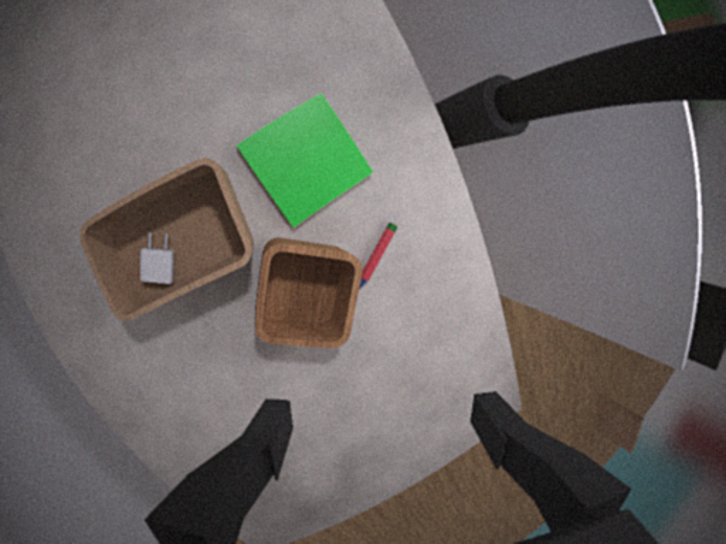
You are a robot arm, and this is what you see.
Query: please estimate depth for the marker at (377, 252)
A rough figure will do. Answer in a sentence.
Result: From the viewpoint of this photo, the marker at (377, 252) is 14 inches away.
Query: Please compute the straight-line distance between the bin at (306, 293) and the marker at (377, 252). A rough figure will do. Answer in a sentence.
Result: distance from the bin at (306, 293) to the marker at (377, 252) is roughly 4 inches
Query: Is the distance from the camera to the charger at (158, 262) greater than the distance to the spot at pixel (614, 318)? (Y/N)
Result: N.
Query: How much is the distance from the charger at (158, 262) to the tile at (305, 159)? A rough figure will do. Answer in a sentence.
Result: Measured in 3D, the distance from the charger at (158, 262) to the tile at (305, 159) is 7 inches.
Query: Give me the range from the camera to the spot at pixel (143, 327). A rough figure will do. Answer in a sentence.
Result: The z-distance from the camera to the spot at pixel (143, 327) is 12 inches.
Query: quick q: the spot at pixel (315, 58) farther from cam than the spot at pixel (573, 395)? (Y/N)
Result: N.
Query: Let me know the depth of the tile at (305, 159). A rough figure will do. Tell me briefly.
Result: The depth at the tile at (305, 159) is 12 inches.
